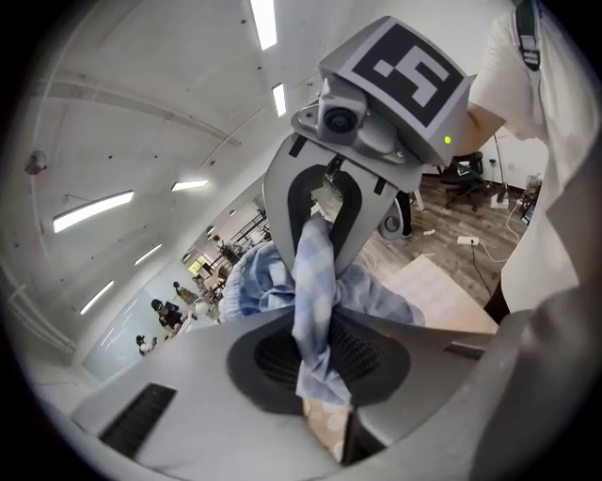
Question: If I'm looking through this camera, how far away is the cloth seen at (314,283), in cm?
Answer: 9.6 cm

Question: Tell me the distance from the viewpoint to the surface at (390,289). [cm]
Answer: 58.3 cm

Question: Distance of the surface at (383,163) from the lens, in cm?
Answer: 7.9 cm

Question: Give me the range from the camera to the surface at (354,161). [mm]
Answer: 81 mm

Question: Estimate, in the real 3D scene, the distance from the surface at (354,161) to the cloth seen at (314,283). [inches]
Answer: 3.4 in

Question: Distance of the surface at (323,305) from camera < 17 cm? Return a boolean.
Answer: True

